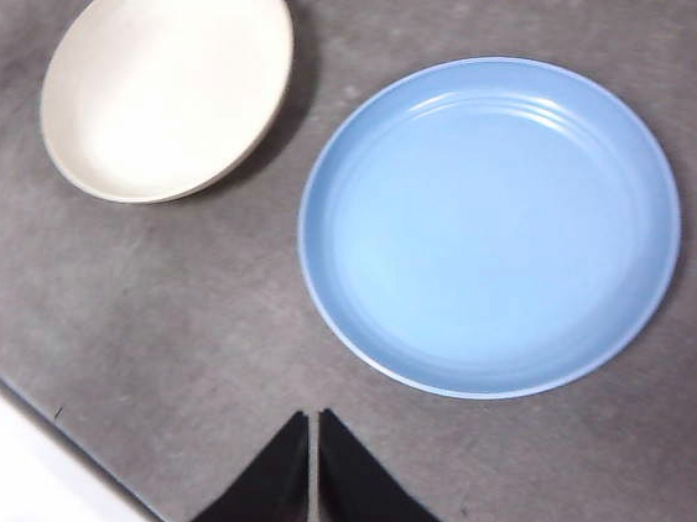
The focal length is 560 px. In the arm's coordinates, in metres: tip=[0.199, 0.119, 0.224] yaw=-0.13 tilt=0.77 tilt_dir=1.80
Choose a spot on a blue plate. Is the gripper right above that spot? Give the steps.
Blue plate: at (489, 225)
Where the gripper would land: (428, 469)
Error right in the picture ≈ 0.045 m
Error up in the picture ≈ 0.135 m
Picture right, in the arm's axes = (cos(yaw), sin(yaw)) = (cos(-0.13), sin(-0.13)) = (0.992, -0.130)
Picture up, in the arm's axes = (-sin(yaw), cos(yaw)) = (0.130, 0.992)
Move = error right × picture right + error up × picture up = 0.045 × (0.992, -0.130) + 0.135 × (0.130, 0.992) = (0.062, 0.128) m
Target = tip + move = (0.199, 0.119) + (0.062, 0.128) = (0.261, 0.247) m
Length of the move = √(0.062² + 0.128²) = 0.142 m
Lined up (within 0.02 m)? 0.142 ≥ 0.02, so no
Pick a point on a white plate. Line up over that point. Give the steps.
White plate: at (165, 89)
Where the gripper would land: (428, 469)
Error right in the picture ≈ -0.177 m
Error up in the picture ≈ 0.273 m
Picture right, in the arm's axes = (cos(yaw), sin(yaw)) = (cos(-0.13), sin(-0.13)) = (0.992, -0.130)
Picture up, in the arm's axes = (-sin(yaw), cos(yaw)) = (0.130, 0.992)
Move = error right × picture right + error up × picture up = -0.177 × (0.992, -0.130) + 0.273 × (0.130, 0.992) = (-0.140, 0.294) m
Target = tip + move = (0.199, 0.119) + (-0.140, 0.294) = (0.059, 0.413) m
Length of the move = √((-0.140)² + 0.294²) = 0.326 m
Already lined up (within 0.02 m)? 0.326 ≥ 0.02, so no
